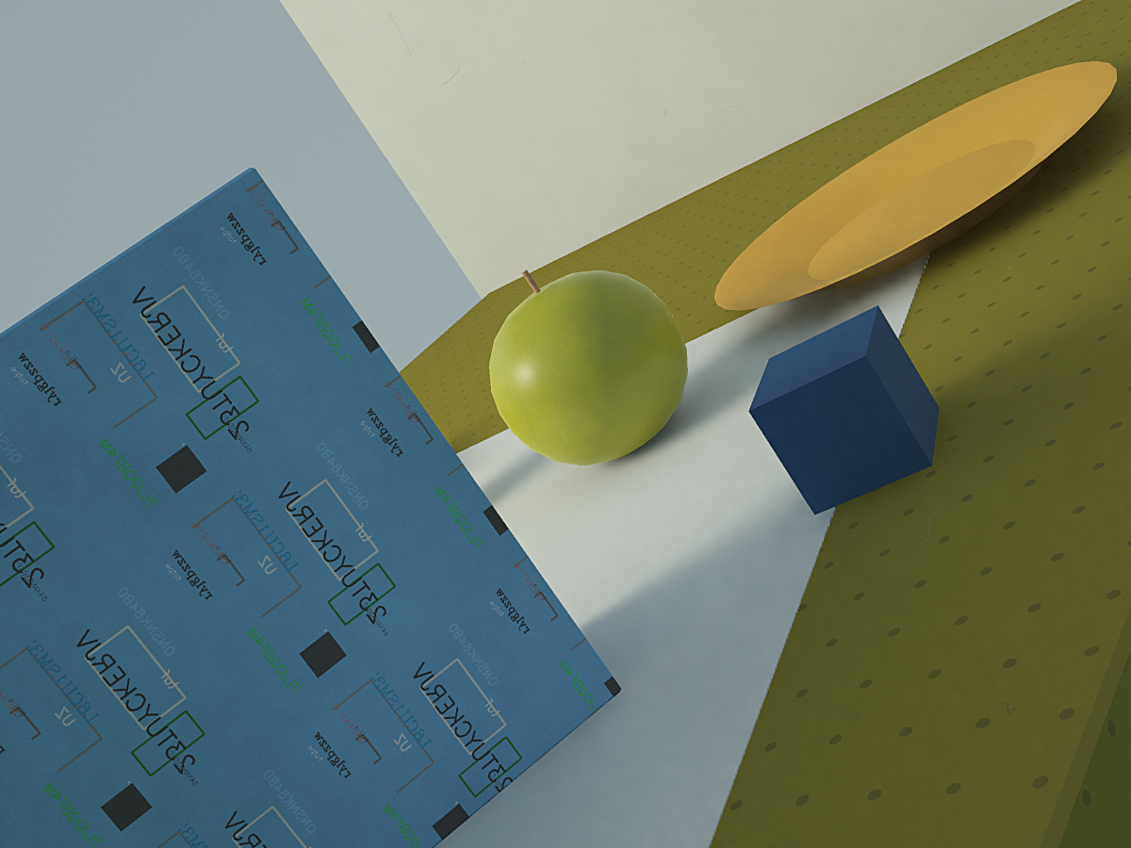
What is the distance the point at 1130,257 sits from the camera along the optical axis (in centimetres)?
45.2

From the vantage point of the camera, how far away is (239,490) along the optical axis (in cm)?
35.6

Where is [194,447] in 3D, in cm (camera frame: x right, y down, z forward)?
(-9.3, 0.6, 35.2)

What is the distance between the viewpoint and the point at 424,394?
3.235ft

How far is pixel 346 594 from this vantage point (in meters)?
0.37

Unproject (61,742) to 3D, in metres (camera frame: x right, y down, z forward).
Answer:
(-0.124, 0.078, 0.345)

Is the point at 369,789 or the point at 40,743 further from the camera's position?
the point at 369,789

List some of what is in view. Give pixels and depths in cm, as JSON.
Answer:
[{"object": "plate", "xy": [917, 189], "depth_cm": 66.3}]

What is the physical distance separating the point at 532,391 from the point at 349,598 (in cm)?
19.7

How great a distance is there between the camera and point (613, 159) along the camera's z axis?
1084mm

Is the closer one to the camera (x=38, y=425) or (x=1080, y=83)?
(x=38, y=425)

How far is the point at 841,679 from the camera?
332 millimetres

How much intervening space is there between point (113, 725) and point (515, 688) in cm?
10.4

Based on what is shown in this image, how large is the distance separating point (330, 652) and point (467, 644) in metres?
0.04

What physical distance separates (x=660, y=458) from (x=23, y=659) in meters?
0.28

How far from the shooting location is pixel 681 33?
99.2 cm

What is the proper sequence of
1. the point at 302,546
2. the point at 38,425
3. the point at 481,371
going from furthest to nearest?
the point at 481,371
the point at 302,546
the point at 38,425

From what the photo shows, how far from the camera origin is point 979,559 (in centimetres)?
34.3
